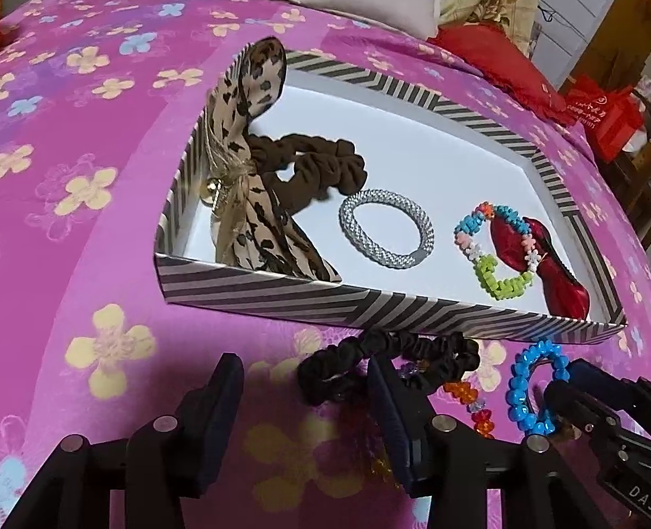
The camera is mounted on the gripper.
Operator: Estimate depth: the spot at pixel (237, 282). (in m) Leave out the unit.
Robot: 0.111
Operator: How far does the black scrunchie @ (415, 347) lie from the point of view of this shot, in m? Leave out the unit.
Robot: 0.141
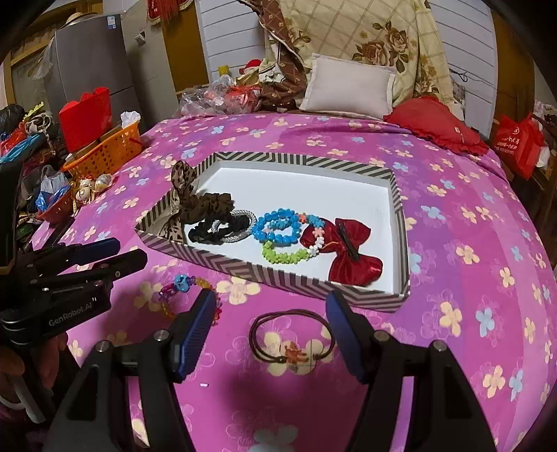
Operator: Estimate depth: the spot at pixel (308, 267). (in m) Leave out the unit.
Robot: 0.223
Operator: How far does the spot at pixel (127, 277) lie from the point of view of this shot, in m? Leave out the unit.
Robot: 0.240
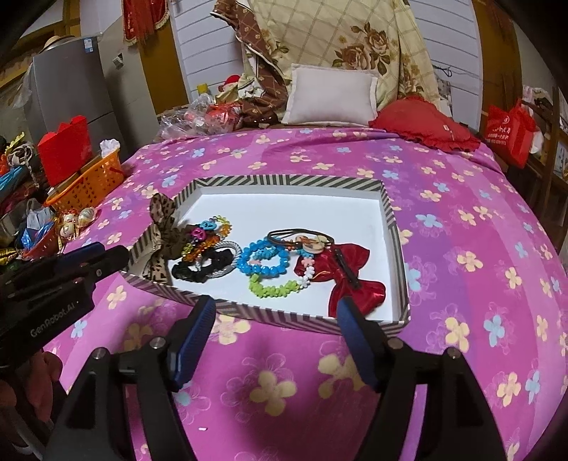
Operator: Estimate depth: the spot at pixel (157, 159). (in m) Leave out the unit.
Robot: 0.670
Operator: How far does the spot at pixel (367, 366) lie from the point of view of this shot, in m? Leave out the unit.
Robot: 0.069
